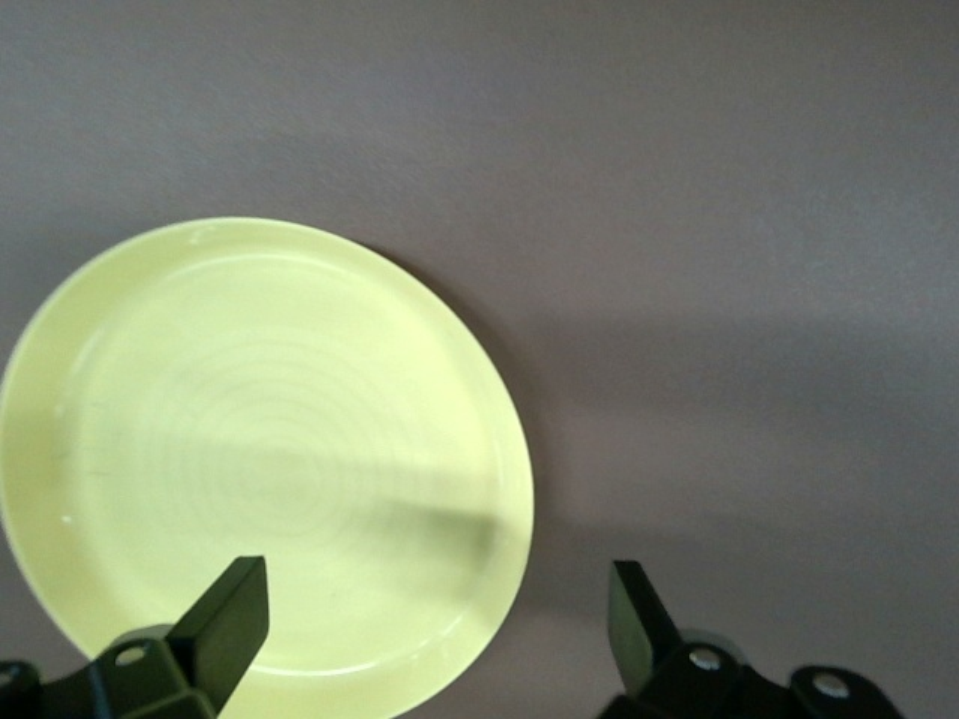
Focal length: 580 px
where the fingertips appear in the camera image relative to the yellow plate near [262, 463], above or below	below
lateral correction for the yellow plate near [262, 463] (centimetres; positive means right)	-7
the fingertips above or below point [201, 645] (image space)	above
